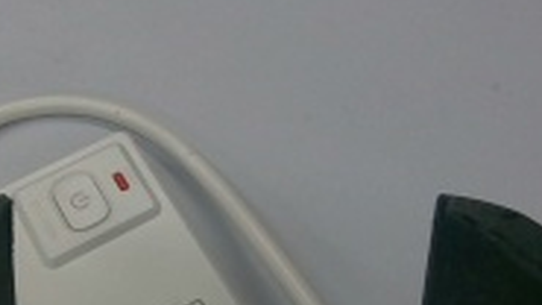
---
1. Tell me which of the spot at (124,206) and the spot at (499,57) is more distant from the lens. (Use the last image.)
The spot at (499,57)
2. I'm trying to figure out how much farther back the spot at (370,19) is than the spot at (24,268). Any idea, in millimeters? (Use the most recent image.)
102 mm
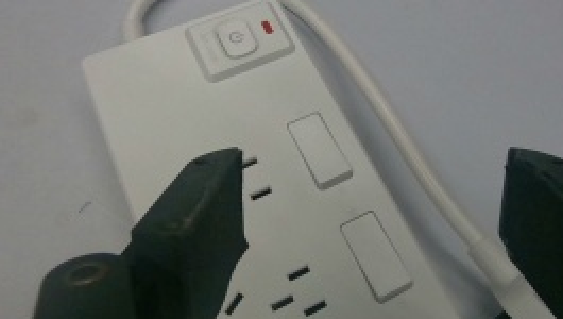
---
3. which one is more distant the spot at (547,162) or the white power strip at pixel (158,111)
The white power strip at pixel (158,111)
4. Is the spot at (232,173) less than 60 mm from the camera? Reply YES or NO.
NO
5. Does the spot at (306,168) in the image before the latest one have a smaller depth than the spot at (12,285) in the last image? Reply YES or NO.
NO
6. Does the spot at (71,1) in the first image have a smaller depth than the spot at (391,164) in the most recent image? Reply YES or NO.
NO
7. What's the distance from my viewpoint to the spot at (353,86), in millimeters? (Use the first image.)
256 mm
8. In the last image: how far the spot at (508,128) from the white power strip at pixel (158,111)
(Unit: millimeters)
153 mm
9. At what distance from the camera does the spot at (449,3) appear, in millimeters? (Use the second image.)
232 mm
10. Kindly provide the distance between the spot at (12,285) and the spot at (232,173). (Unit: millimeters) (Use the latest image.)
134 mm
